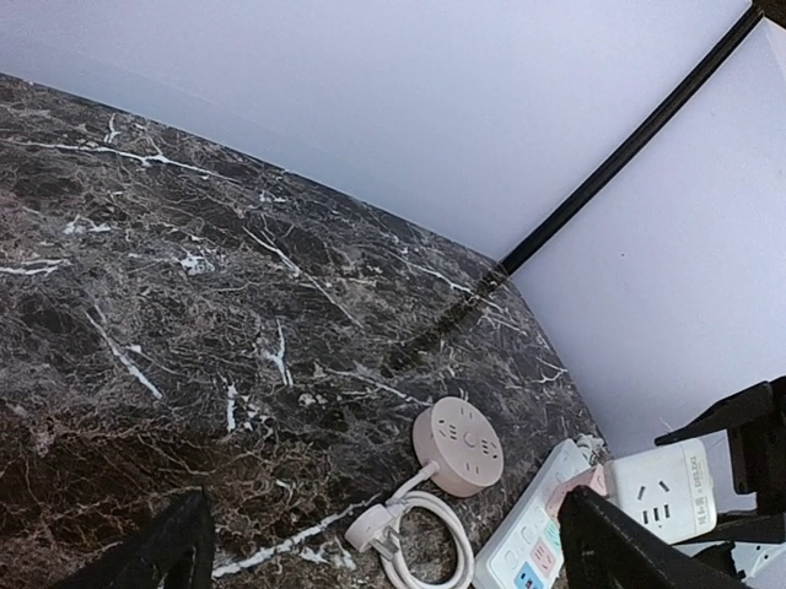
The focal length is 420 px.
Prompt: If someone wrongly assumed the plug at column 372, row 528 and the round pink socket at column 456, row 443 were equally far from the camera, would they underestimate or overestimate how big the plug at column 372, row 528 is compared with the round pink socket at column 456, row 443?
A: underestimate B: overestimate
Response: B: overestimate

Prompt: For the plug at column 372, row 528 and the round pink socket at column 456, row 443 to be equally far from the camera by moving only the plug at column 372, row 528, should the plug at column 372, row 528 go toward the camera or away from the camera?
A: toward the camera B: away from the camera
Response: B: away from the camera

